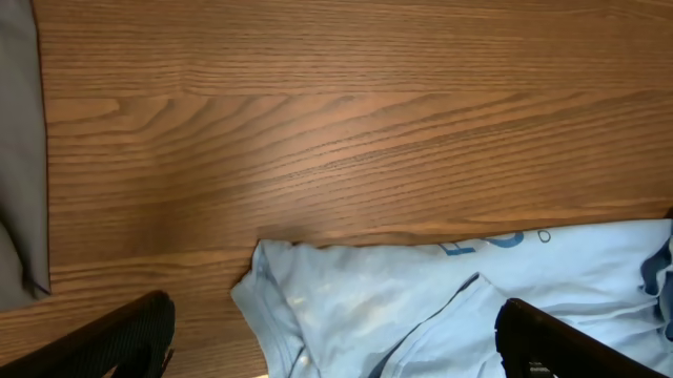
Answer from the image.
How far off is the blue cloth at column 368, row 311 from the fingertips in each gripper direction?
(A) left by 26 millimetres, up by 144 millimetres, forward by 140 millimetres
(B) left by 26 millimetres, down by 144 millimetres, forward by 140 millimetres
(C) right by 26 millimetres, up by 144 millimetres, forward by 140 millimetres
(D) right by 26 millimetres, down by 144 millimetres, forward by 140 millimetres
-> D
